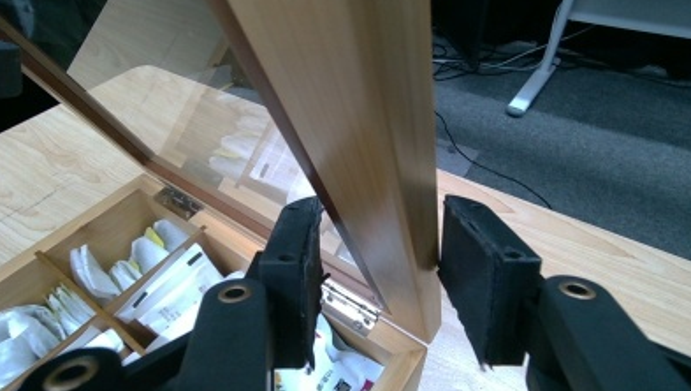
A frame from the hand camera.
**Question:** What's the depth to the point at (x=2, y=282)? Give it in inches. A rough figure will do.
**Answer:** 9 inches

**Question:** What's the distance from my viewpoint to the point at (x=327, y=347)? Give it in inches. A rough figure will do.
**Answer:** 8 inches

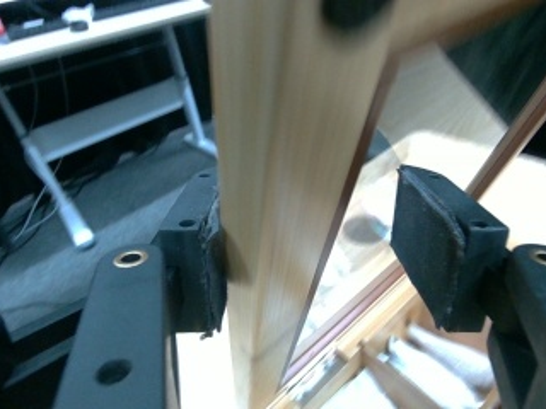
**Question:** What's the depth to the point at (x=46, y=63)? Give it in inches. A rough figure will do.
**Answer:** 66 inches

**Question:** What's the distance from my viewpoint to the point at (x=132, y=218)? Give it in inches. A rough figure will do.
**Answer:** 65 inches

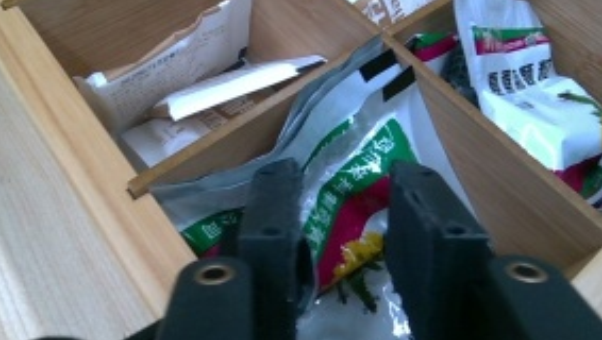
**Question:** What's the depth to the point at (x=339, y=188)? Give it in inches. A rough figure will do.
**Answer:** 4 inches

**Question:** What's the distance from my viewpoint to the point at (x=109, y=151)? Give it in inches. A rough figure will do.
**Answer:** 4 inches

